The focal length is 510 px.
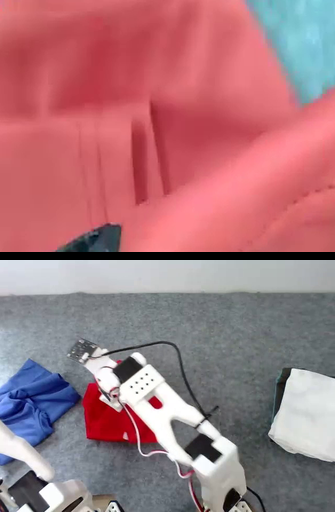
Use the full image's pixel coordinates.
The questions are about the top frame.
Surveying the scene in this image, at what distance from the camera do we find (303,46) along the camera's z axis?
0.197 meters

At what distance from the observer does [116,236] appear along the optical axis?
0.418 feet

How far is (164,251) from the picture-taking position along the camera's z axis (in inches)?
4.61

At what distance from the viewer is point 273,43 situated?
7.73 inches

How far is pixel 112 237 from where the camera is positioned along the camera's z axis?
0.126 meters

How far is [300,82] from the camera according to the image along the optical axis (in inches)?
7.81

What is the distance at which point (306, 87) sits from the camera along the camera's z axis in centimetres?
19.9
